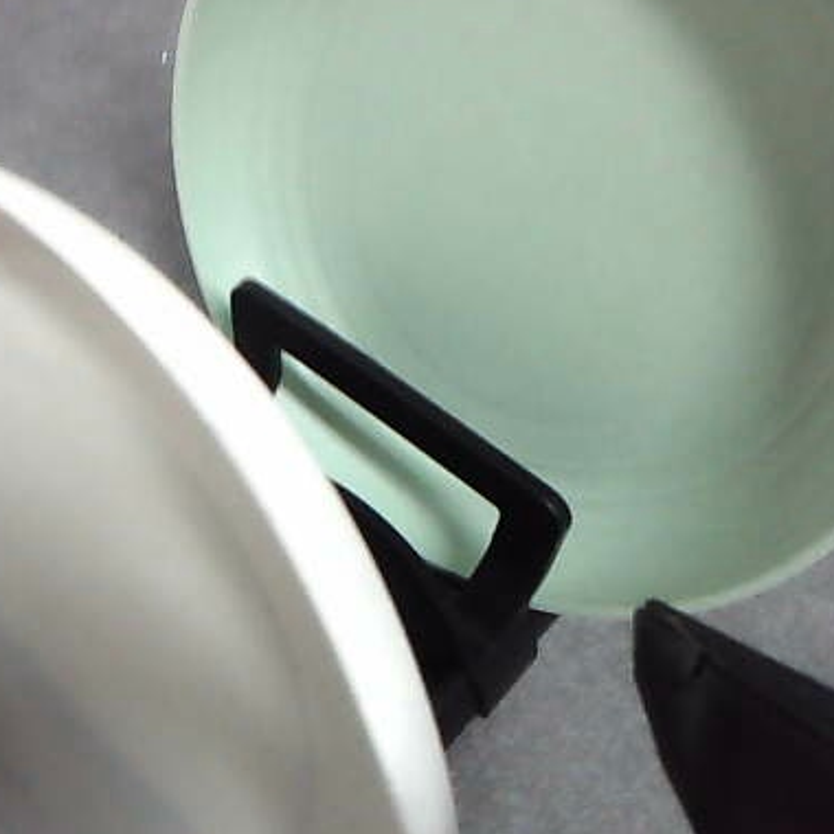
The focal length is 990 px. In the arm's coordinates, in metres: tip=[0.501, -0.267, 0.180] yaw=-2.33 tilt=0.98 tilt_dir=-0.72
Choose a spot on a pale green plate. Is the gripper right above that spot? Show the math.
Pale green plate: pixel (628, 174)
Where the gripper would land: (300, 639)
Offset right in the picture ≈ 0.074 m
Offset up in the picture ≈ 0.127 m
Picture right, in the arm's axes = (cos(yaw), sin(yaw)) = (cos(-2.33), sin(-2.33)) = (-0.688, -0.725)
Picture up, in the arm's axes = (-sin(yaw), cos(yaw)) = (0.725, -0.688)
Move = offset right · picture right + offset up · picture up = 0.074 · (-0.688, -0.725) + 0.127 · (0.725, -0.688) = (0.041, -0.141) m
New position = tip + move = (0.501, -0.267) + (0.041, -0.141) = (0.542, -0.408) m
Distance to move = √(0.041² + (-0.141)²) = 0.147 m
Lined up (within 0.02 m)? 0.147 ≥ 0.02, so no
